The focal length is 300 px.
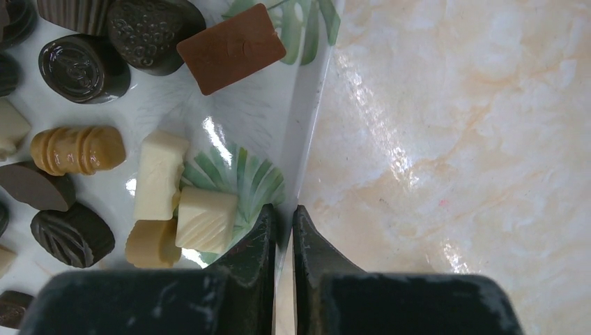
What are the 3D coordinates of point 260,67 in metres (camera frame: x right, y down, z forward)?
(-0.014, -0.039, 0.116)

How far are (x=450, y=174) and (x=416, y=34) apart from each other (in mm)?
70

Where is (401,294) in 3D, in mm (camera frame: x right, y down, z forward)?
(12, 14, 33)

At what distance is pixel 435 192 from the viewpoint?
0.509 ft

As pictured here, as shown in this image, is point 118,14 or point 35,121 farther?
point 35,121

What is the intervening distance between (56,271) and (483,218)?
23.7 cm

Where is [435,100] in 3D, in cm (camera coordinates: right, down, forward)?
(6.6, -3.2, 14.1)

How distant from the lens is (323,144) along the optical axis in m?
0.147

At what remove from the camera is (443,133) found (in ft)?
0.479

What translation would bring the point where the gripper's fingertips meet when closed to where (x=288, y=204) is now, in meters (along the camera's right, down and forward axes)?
(0.000, -0.002, 0.005)

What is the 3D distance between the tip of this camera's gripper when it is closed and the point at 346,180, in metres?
0.033

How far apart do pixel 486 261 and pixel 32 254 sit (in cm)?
25.2

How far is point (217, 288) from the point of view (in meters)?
0.033

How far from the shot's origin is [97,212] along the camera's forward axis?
155 millimetres

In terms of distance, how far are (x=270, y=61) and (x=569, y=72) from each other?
0.139 m

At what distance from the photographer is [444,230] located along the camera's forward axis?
162 mm

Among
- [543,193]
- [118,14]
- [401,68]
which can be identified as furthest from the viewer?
[543,193]

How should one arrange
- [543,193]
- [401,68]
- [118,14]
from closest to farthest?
[118,14]
[401,68]
[543,193]

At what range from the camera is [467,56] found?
5.33 inches

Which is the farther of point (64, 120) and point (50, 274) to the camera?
point (50, 274)

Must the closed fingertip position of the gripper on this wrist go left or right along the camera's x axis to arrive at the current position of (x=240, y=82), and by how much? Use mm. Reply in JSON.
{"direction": "left", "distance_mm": 21}

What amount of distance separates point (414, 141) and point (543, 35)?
0.072 metres

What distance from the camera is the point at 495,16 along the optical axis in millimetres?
131

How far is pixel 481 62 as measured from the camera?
0.448 ft

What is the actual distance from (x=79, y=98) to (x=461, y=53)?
0.164 meters

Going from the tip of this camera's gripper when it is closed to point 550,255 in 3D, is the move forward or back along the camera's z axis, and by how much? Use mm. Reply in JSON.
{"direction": "forward", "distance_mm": 20}

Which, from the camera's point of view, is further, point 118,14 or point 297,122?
point 297,122
